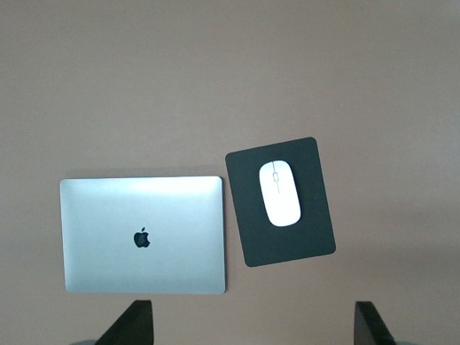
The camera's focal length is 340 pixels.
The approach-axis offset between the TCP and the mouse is 43.1 cm.
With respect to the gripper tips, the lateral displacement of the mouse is 1.6 cm to the right.
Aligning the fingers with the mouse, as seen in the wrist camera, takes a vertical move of 2.3 cm up.
